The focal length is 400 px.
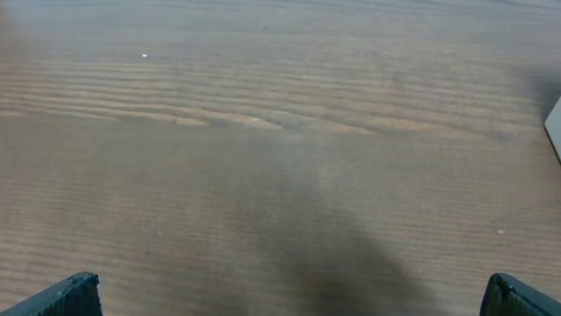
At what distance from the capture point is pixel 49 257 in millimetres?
248

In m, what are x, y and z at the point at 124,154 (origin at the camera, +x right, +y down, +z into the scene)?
(-0.119, -0.003, 0.306)

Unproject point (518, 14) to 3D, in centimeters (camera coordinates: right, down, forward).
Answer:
(26.1, -15.7, 42.8)

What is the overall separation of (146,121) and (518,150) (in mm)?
292

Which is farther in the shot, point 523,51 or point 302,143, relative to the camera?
point 523,51

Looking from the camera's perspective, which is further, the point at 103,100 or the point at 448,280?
the point at 103,100

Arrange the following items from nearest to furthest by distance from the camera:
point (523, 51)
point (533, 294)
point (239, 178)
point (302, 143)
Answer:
point (533, 294)
point (239, 178)
point (302, 143)
point (523, 51)

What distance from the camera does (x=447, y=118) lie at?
1.053ft

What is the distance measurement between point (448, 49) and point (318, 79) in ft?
0.449

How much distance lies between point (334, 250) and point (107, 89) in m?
0.252

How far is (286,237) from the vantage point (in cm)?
25.2

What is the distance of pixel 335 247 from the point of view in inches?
9.71

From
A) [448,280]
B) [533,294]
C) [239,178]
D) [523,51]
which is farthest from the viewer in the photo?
[523,51]

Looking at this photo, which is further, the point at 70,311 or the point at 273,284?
the point at 273,284

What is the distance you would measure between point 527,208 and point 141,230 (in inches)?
9.99

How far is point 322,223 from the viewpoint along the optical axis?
25.9 centimetres

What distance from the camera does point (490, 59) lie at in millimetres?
374

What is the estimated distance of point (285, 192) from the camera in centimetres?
27.6

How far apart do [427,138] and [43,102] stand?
0.327 metres

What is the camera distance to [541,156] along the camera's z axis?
29.1 centimetres

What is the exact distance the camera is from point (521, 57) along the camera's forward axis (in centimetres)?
37.4

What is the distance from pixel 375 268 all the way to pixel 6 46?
42.6 centimetres

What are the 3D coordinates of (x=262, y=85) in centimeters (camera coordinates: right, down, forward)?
(-1.7, -6.5, 35.7)
